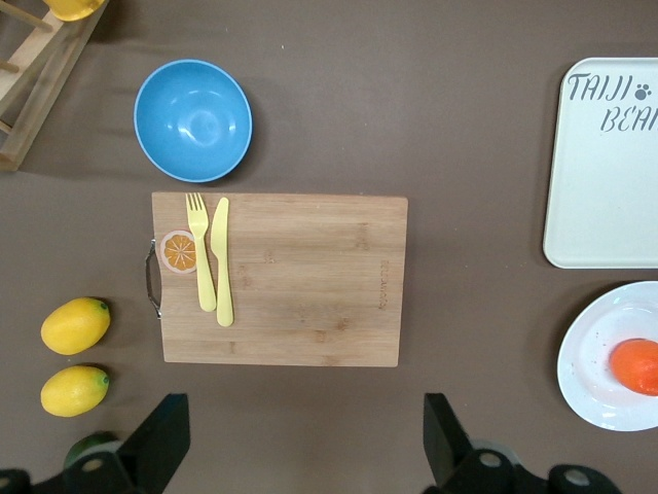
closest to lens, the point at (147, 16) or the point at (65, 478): The point at (65, 478)
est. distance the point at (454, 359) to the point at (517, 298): 12.2cm
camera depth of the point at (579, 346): 55.5cm
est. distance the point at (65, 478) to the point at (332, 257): 43.4cm
